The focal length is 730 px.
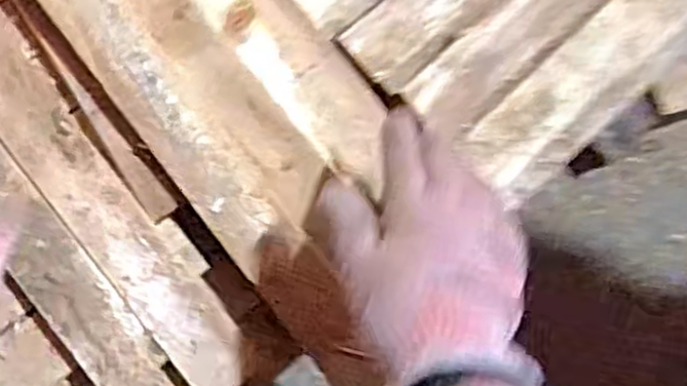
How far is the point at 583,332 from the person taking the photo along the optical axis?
936 mm

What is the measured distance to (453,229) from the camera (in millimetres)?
460

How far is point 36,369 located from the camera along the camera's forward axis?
517 millimetres

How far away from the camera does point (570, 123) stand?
2.232 ft

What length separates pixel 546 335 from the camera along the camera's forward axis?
36.17 inches

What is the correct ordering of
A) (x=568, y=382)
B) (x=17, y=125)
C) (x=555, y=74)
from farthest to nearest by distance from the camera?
(x=568, y=382) > (x=555, y=74) > (x=17, y=125)

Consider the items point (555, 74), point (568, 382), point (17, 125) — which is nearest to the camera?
point (17, 125)

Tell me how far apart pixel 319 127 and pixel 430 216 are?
167 mm

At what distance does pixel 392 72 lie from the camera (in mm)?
627

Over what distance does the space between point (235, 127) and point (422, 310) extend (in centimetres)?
20.8

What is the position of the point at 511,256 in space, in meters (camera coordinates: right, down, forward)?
(0.097, 0.036, 0.484)

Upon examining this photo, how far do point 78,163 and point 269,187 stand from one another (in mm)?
144

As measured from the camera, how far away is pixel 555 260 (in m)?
0.93

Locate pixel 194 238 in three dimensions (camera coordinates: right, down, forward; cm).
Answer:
(-11.7, 3.5, 56.2)

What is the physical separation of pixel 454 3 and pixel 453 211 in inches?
9.94

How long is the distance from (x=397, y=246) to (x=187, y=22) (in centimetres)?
24.0

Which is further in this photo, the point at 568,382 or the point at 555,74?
the point at 568,382

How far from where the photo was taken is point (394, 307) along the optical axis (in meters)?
0.41

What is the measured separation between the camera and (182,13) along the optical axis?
53.8 cm

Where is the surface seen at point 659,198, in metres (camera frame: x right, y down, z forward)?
(0.370, 0.001, 0.997)

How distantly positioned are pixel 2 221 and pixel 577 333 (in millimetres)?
690
